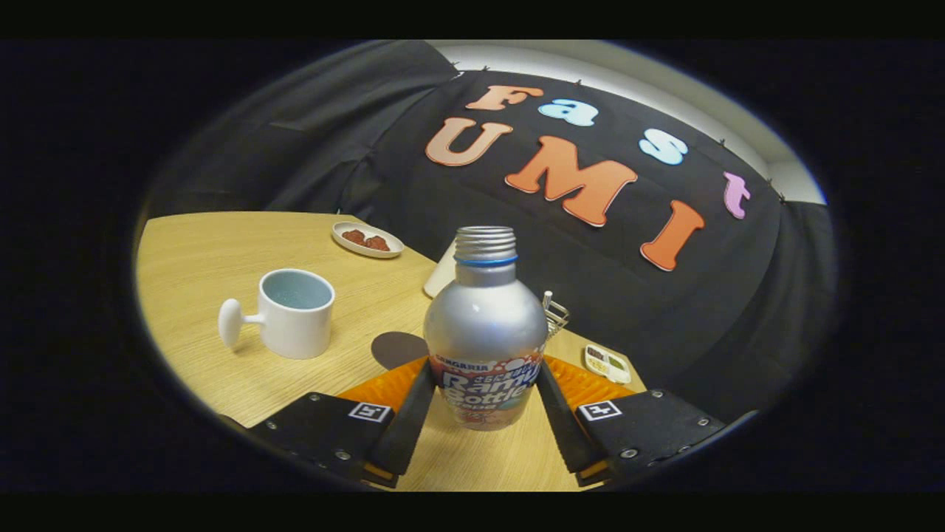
Query: How wide must the gripper open to fit around the aluminium bottle @ (485,329)? Tell me briefly.
Result: Looks like 0.059 metres.
Query: distance from camera to the small white dish @ (367,239)? Tell me briefly.
Result: Estimated at 0.543 metres.
Query: Could you check which is nearer to the camera, the aluminium bottle @ (485,329) or the white cup @ (295,312)? Tell me briefly.
Result: Should be the aluminium bottle.
